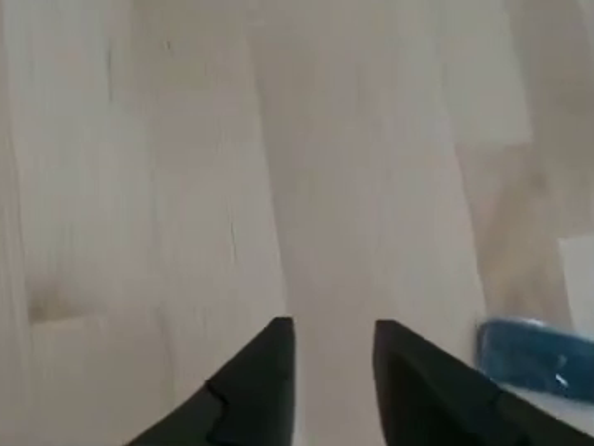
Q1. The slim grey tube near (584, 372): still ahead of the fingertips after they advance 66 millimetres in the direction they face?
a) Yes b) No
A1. a

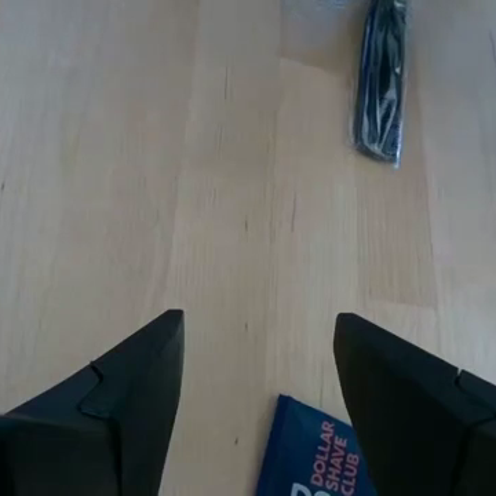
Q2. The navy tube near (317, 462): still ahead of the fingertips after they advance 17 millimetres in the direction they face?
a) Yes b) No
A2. a

